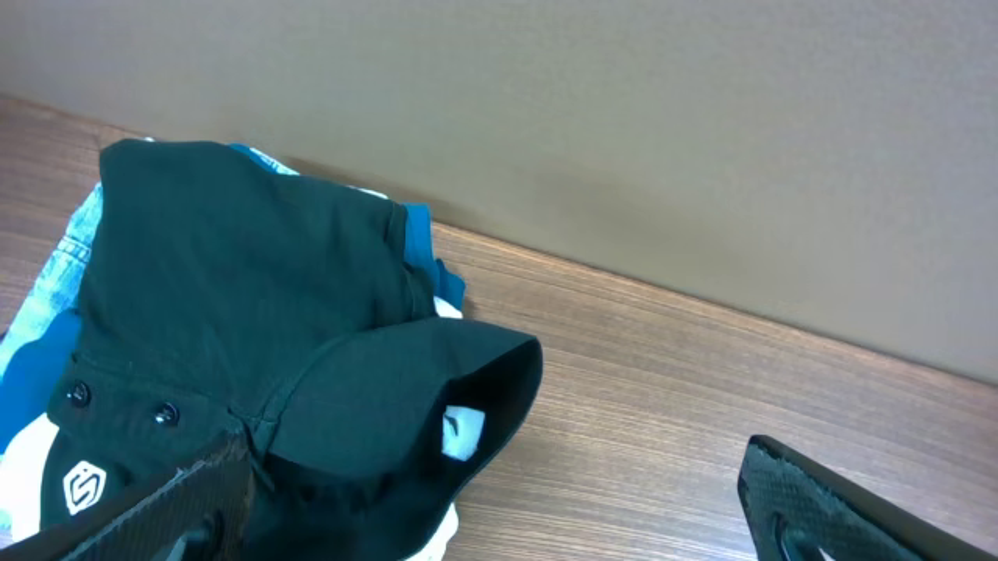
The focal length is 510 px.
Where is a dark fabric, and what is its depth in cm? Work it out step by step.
Position in the image: (261, 324)
Opposite edges: (83, 327), (533, 398)
Size in the image = √((533 − 83)² + (398 − 327)²) = 456 px
Actual size ≈ 21.5 cm
Distance = focal length × actual size / size in the image = 510 × 21.5 / 456 = 24.0 cm
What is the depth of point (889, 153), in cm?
33.5
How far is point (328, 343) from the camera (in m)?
0.23
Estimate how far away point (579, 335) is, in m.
0.47
